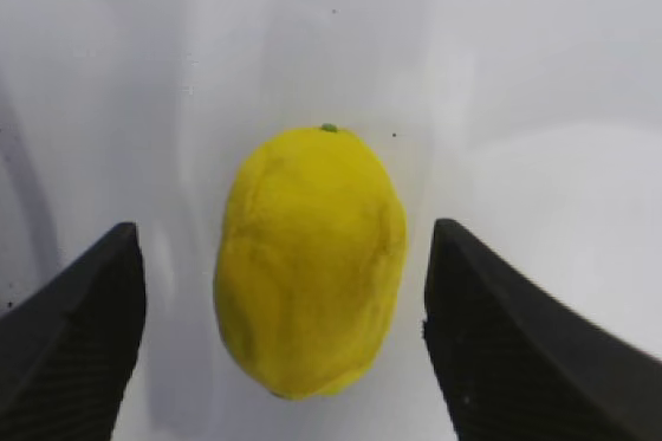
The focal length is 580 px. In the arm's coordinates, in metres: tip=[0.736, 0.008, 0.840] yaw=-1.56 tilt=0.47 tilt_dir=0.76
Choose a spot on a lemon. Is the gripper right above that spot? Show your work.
Lemon: pixel (309, 258)
Spot straight below the gripper: (292, 249)
Error right in the picture ≈ 0.004 m
Error up in the picture ≈ -0.001 m
Picture right, in the arm's axes = (cos(yaw), sin(yaw)) = (cos(-1.56), sin(-1.56)) = (0.011, -1.000)
Picture up, in the arm's axes = (-sin(yaw), cos(yaw)) = (1.000, 0.011)
Move = error right · picture right + error up · picture up = 0.004 · (0.011, -1.000) + (-0.001) · (1.000, 0.011) = (-0.001, -0.004) m
Goal = tip + move = (0.736, 0.008) + (-0.001, -0.004) = (0.735, 0.004) m
Length of the move = √((-0.001)² + (-0.004)²) = 0.004 m
Lined up (within 0.02 m)? 0.004 < 0.02, so yes
